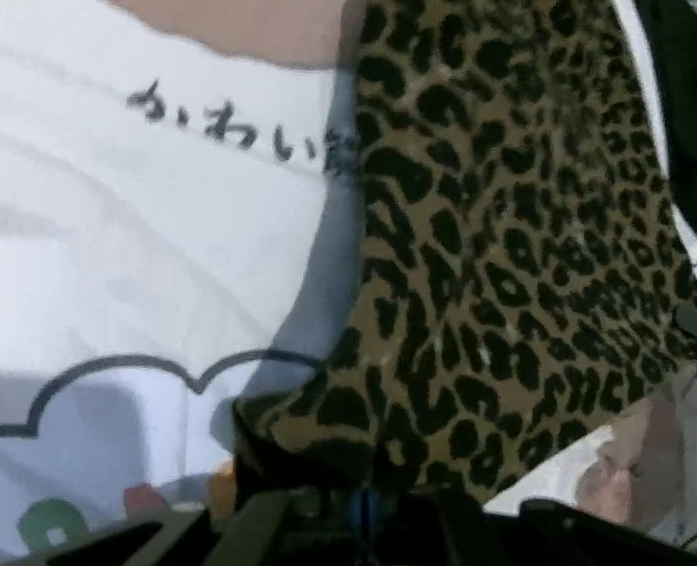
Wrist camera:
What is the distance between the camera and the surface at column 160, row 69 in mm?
151 mm
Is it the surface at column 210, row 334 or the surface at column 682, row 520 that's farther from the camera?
the surface at column 682, row 520
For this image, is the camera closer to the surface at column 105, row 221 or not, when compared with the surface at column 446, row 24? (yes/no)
yes
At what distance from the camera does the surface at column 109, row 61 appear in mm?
140 mm
